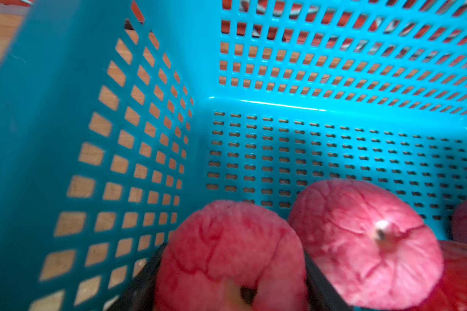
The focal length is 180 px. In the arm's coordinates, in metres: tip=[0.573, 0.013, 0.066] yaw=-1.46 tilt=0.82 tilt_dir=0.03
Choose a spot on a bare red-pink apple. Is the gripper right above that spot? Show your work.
Bare red-pink apple: at (230, 239)
Going straight down, the gripper lands at: (231, 251)
Error right in the picture: about -0.003 m
Error up in the picture: about 0.007 m
Picture right, in the arm's axes = (cos(yaw), sin(yaw)) = (cos(-1.46), sin(-1.46)) = (0.111, -0.994)
Picture up, in the arm's axes = (-sin(yaw), cos(yaw)) = (0.994, 0.111)
Move = error right * picture right + error up * picture up = -0.003 * (0.111, -0.994) + 0.007 * (0.994, 0.111) = (0.007, 0.004) m
New position = tip + move = (0.573, 0.013) + (0.007, 0.004) = (0.580, 0.017) m
Distance to move = sqrt(0.007^2 + 0.004^2) = 0.008 m
Lined up (within 0.02 m)? 0.008 < 0.02, so yes
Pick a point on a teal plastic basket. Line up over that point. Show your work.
Teal plastic basket: at (59, 108)
Going straight down, the gripper lands at: (231, 251)
Error right in the picture: about -0.063 m
Error up in the picture: about 0.047 m
Picture right, in the arm's axes = (cos(yaw), sin(yaw)) = (cos(-1.46), sin(-1.46)) = (0.111, -0.994)
Picture up, in the arm's axes = (-sin(yaw), cos(yaw)) = (0.994, 0.111)
Move = error right * picture right + error up * picture up = -0.063 * (0.111, -0.994) + 0.047 * (0.994, 0.111) = (0.040, 0.068) m
New position = tip + move = (0.573, 0.013) + (0.040, 0.068) = (0.613, 0.081) m
Distance to move = sqrt(0.040^2 + 0.068^2) = 0.079 m
Lined up before the move (within 0.02 m)? 0.079 >= 0.02, so no
